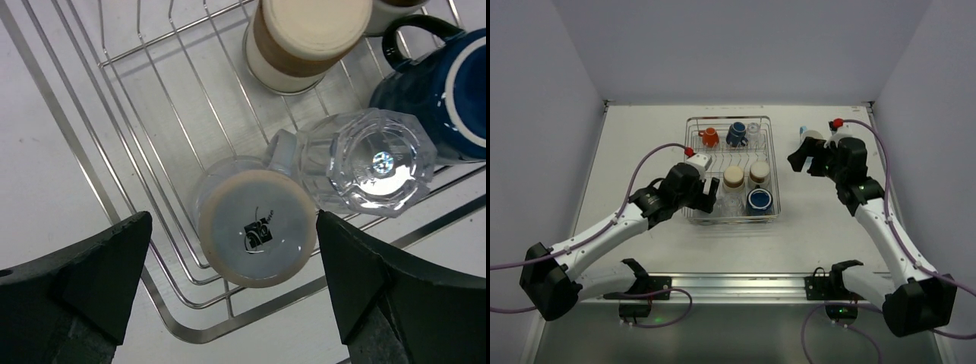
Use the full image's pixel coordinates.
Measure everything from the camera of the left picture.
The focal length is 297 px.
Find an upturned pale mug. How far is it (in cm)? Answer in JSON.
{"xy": [258, 227], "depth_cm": 16.2}
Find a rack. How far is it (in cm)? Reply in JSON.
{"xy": [114, 114], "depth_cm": 26.8}
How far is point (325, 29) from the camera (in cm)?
16.7
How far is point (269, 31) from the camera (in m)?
0.176
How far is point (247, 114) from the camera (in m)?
0.276
